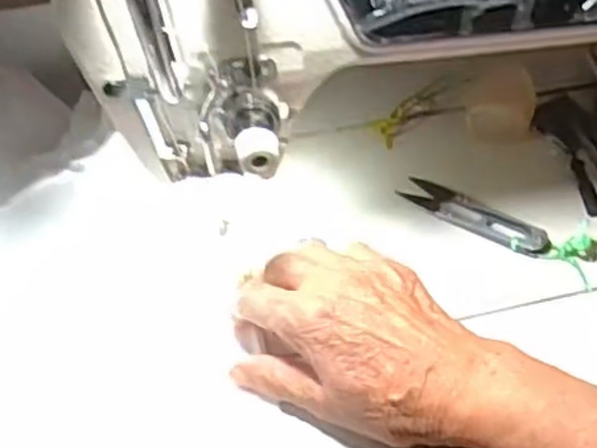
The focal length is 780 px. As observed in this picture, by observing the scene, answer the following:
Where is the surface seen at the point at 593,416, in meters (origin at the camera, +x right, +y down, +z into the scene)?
(0.121, 0.080, 0.302)

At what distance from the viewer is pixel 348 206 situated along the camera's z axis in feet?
1.544

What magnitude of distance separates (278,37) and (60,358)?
17.7cm

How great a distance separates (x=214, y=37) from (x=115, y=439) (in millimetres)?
180

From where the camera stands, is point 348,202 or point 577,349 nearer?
point 577,349

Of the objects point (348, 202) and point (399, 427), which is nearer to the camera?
point (399, 427)

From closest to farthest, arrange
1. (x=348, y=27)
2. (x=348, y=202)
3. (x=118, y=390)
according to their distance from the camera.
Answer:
1. (x=348, y=27)
2. (x=118, y=390)
3. (x=348, y=202)

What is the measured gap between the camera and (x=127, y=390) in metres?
0.381

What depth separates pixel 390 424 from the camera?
33.8cm

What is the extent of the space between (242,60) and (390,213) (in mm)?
160

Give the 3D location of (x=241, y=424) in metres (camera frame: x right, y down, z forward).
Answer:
(-0.026, 0.096, 0.379)

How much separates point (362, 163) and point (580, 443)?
24.7 cm

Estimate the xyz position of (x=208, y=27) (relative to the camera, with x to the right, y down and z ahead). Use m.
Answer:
(-0.034, -0.078, 0.329)

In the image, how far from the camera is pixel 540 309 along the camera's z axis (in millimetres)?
404

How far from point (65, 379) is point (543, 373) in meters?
0.216

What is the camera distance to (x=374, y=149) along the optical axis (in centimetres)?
50.3

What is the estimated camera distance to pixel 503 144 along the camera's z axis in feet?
1.611

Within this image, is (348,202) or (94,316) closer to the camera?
(94,316)

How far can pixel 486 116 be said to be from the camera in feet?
1.611

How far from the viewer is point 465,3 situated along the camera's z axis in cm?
32.2

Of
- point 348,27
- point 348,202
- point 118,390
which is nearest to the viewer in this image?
point 348,27

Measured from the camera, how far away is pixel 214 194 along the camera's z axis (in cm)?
46.7

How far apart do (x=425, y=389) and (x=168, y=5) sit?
18.7 cm
